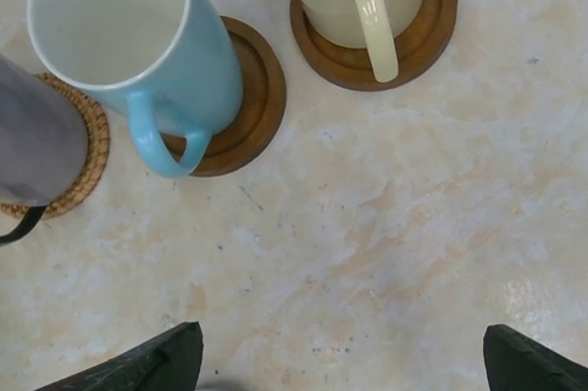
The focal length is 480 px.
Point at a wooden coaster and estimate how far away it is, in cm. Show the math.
Location: (245, 139)
Endpoints: (232, 171), (259, 33)
Size in pixels = √((259 − 232)² + (171 − 33)²) = 141 px
Actual size ≈ 9.3 cm
Distance = focal length × actual size / size in pixels = 480 × 9.3 / 141 = 31.7 cm
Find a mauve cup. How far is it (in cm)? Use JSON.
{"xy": [26, 135], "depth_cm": 27.2}
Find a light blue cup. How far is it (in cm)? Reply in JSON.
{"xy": [139, 39], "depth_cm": 28.1}
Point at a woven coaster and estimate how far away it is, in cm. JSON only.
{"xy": [90, 111], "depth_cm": 33.4}
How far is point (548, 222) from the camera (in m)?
0.29
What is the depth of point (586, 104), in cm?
29.4
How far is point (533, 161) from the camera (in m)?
0.30
